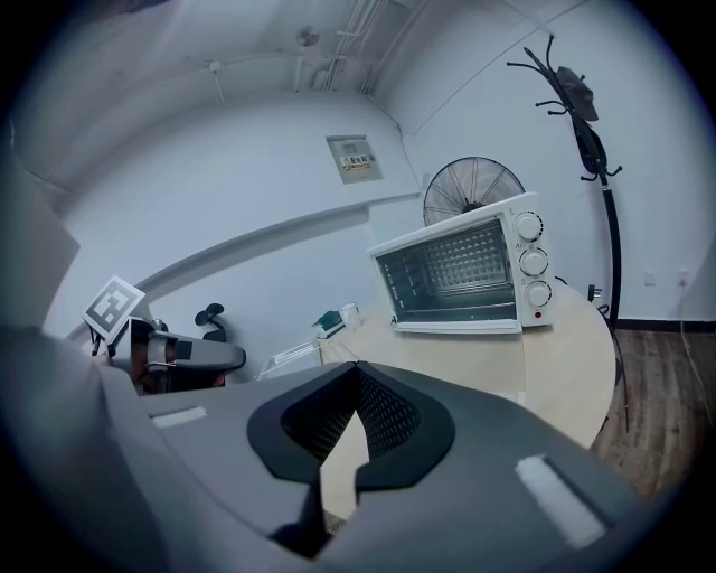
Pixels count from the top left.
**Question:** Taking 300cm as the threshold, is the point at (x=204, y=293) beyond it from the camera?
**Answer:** no

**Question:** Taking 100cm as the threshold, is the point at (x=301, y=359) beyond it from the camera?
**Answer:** no

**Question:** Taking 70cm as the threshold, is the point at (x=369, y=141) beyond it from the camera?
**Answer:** yes

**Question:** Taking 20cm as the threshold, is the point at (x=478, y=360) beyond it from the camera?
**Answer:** yes

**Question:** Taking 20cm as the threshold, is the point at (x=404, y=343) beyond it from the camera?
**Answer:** yes

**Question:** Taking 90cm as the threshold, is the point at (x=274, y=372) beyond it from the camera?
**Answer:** no

